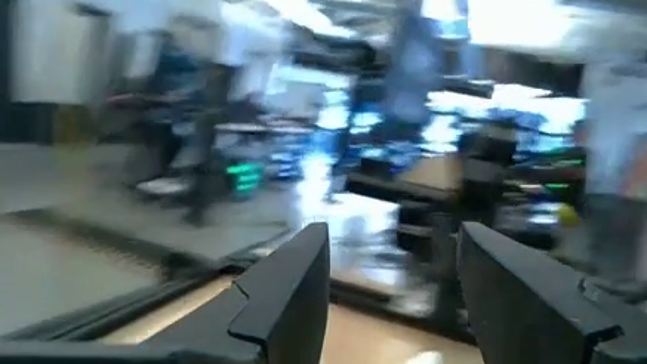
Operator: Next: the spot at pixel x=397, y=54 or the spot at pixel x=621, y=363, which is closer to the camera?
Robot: the spot at pixel x=621, y=363
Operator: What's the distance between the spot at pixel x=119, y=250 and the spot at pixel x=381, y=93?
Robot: 2.69 metres
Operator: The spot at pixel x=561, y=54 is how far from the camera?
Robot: 4.20 metres
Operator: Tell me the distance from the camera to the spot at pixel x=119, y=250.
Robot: 3.19 metres
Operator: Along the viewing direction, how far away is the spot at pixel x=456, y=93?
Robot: 4.27 metres
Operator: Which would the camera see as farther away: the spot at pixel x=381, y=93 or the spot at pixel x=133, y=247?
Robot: the spot at pixel x=381, y=93
